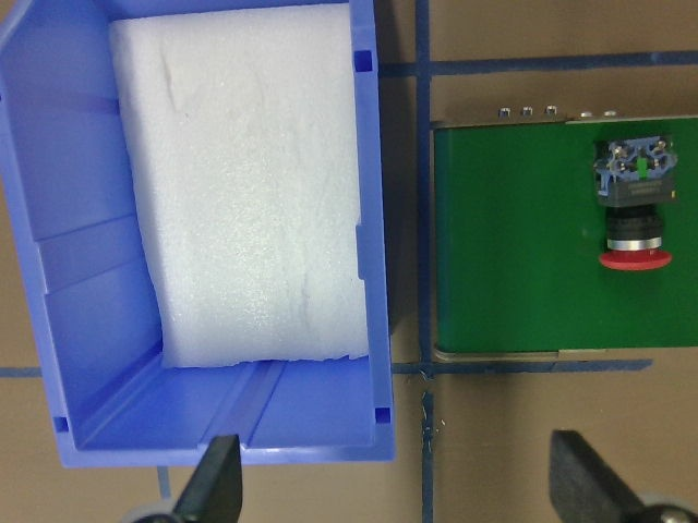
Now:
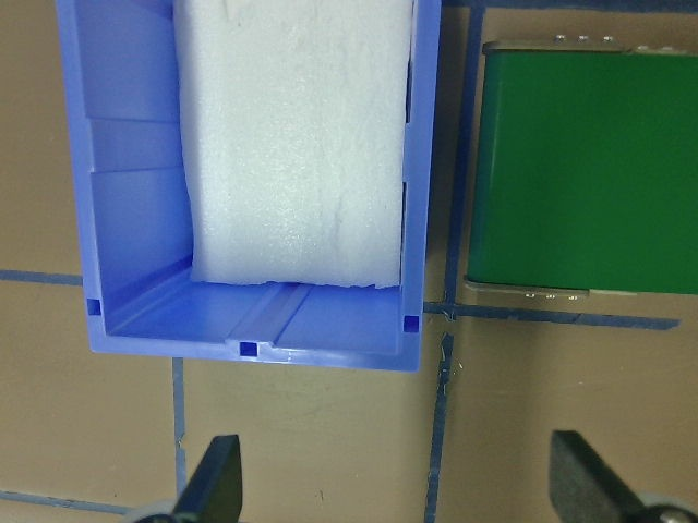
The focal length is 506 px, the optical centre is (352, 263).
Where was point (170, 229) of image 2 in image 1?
[137, 322]
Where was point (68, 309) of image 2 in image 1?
[43, 401]
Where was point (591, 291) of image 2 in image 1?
[560, 351]
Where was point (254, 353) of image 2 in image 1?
hidden
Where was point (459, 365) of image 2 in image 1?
[442, 422]
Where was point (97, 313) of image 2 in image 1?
[65, 429]
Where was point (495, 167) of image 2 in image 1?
[453, 240]
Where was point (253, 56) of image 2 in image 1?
[204, 143]
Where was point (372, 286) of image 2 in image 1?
[346, 357]
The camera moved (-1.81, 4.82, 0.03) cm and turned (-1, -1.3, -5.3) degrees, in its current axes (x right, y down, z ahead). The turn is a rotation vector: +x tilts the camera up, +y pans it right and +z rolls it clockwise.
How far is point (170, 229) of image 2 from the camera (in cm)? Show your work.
Same point in image 1: (137, 322)
Lens distortion: small
Without the rotation = (137, 322) rotated by (1, 1.3, 5.3) degrees = (147, 293)
Parallax in y = 293 - 229 = 64 px
Pixels from centre = 293 - 263 = 30 px
Depth = (focal length * move down - pixels from centre * move ahead) / parallax = (506 * 4.82 - 30 * 0.03) / 64 = (2438.92 - 0.9) / 64 = 2438.02 / 64 = 38.1 cm
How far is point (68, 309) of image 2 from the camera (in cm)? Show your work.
Same point in image 1: (43, 401)
Lens distortion: small
Without the rotation = (43, 401) rotated by (1, 1.3, 5.3) degrees = (49, 362)
Parallax in y = 362 - 309 = 53 px
Pixels from centre = 362 - 263 = 99 px
Depth = (focal length * move down - pixels from centre * move ahead) / parallax = (506 * 4.82 - 99 * 0.03) / 53 = (2438.92 - 2.97) / 53 = 2435.95 / 53 = 46.0 cm
